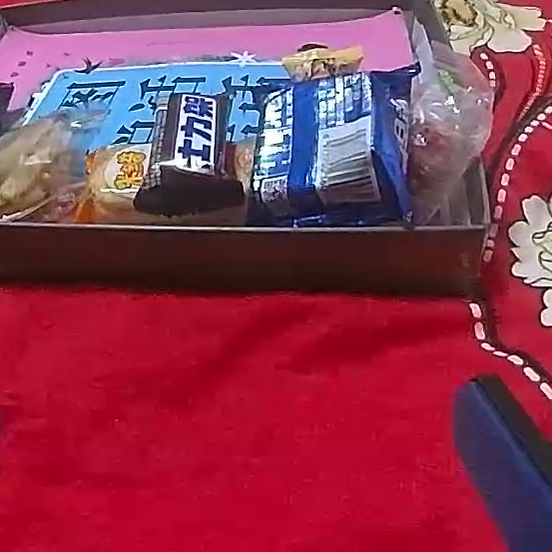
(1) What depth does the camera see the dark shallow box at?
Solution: 22.1 cm.
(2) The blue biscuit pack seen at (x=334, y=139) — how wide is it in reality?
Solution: 5.7 cm.
